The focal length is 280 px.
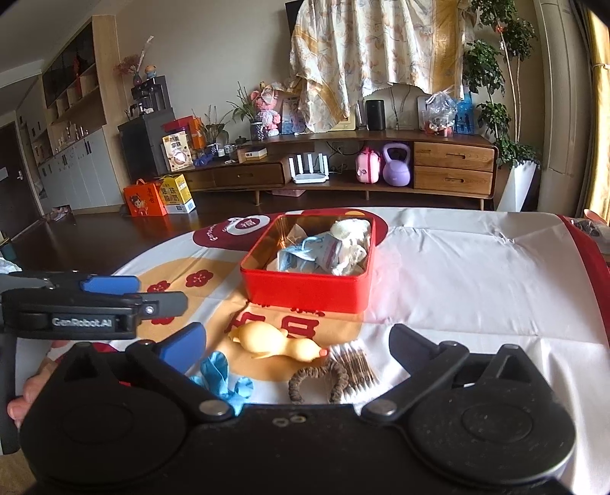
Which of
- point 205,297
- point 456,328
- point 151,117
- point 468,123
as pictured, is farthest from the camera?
point 151,117

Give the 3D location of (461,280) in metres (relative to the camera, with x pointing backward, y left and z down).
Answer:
(-0.391, -0.252, 0.032)

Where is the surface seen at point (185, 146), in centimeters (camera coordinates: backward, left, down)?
(-206.5, 93.3, -92.9)

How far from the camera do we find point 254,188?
1.938 meters

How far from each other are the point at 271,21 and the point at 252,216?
5.773 feet

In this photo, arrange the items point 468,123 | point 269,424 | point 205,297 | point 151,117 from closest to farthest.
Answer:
1. point 269,424
2. point 205,297
3. point 468,123
4. point 151,117

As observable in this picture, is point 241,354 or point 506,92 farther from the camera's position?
point 506,92

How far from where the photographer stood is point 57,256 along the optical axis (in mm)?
2004

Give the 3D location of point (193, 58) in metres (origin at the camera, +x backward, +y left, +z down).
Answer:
(-1.795, 0.870, -1.668)

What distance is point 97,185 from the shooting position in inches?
101.64

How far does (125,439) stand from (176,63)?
8.907 ft

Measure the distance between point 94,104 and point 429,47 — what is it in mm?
3227

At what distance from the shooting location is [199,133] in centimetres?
212.3

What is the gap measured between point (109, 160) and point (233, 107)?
146.6 centimetres

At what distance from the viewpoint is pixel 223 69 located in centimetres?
179.9

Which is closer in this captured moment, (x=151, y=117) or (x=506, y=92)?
(x=506, y=92)

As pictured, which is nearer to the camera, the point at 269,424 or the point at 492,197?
the point at 269,424

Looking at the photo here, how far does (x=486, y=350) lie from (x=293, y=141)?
5.407 feet

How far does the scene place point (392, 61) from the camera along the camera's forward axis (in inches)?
52.35

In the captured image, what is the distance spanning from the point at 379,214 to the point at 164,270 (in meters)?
0.479

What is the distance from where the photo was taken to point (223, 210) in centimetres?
205.7

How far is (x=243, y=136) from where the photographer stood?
81.48 inches

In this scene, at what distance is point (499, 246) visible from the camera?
1.449 feet
